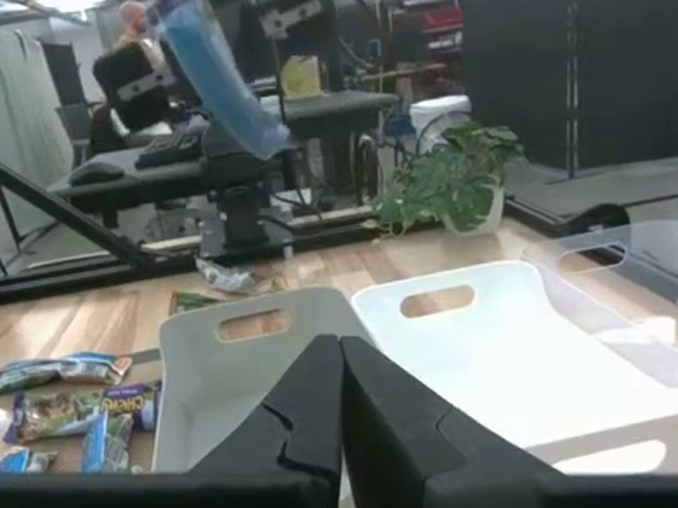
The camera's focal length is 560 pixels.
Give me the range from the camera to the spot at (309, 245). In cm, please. 77 centimeters.
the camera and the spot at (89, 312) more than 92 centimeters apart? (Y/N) N.
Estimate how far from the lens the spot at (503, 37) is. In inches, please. 137 inches.
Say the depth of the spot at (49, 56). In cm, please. 368 centimeters.
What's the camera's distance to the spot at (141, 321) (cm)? 61 centimeters.
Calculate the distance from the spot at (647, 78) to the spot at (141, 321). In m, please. 3.62 meters.
